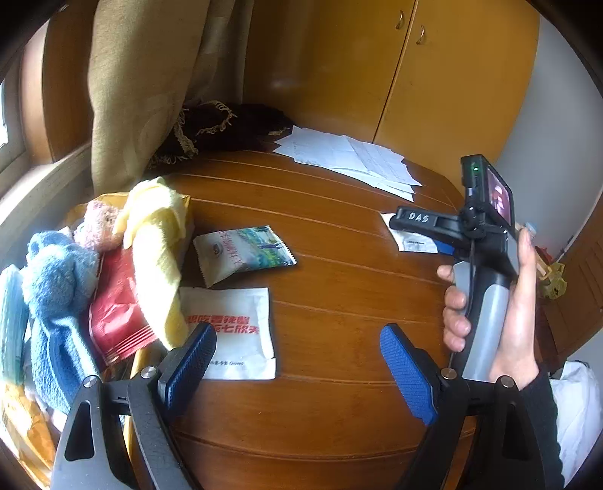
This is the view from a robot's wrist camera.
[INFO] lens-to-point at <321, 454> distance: 4.8 in
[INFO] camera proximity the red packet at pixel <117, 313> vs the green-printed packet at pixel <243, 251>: The red packet
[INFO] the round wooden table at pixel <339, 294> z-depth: 8.8 in
